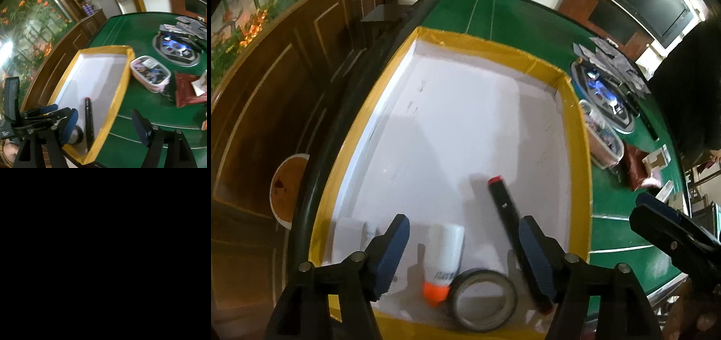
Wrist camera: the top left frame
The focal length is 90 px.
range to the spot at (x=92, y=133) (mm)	192
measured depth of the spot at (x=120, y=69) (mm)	259
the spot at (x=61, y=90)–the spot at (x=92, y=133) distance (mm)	202
